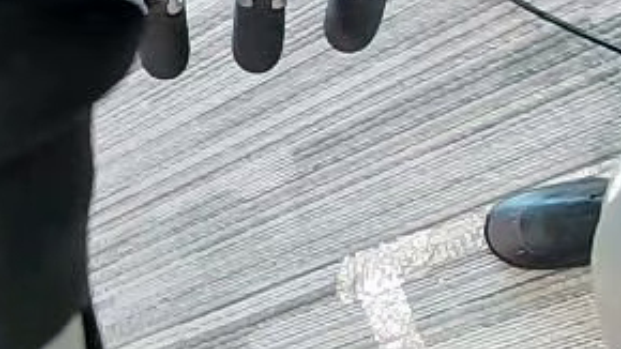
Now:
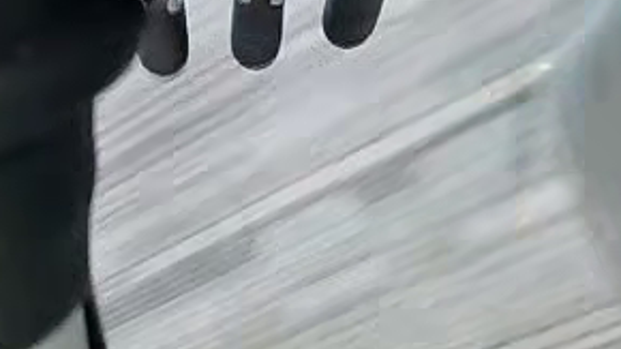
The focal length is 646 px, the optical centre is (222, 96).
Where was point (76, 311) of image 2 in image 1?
on the gripper
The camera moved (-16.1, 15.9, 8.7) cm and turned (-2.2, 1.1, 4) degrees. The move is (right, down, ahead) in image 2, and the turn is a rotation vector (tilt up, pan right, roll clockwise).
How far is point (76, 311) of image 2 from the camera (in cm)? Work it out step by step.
In image 1: it moves with the camera, so can't triangulate
Estimated depth ≈ 6.8 cm
